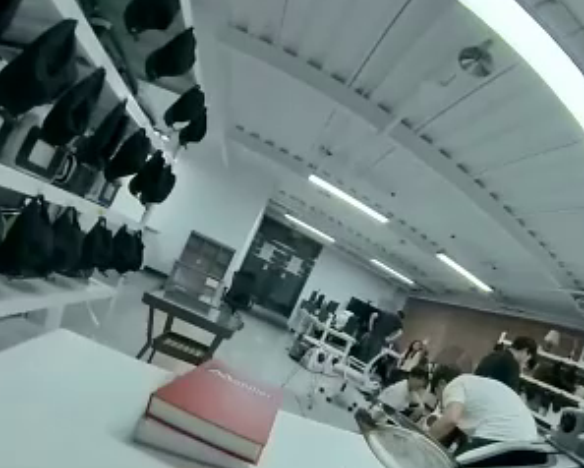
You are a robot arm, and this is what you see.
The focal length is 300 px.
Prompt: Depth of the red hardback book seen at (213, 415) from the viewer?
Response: 1 ft

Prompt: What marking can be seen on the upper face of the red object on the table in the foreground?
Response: Pale, blurred lettering runs along one edge of its upper face.

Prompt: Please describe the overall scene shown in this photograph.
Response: The photograph shows a tilted view of a bright indoor workspace with a white ceiling and long strip lights. Black bags or similar dark items hang from shelving on the left, and a white table holding a red, book-like object is in the foreground. Several people are gathered at the lower right, near desks and assorted equipment.

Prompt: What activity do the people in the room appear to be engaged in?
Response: Several people appear to be gathered closely together, with some of them leaning over as if working on something.

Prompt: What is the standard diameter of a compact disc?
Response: Twelve centimetres.

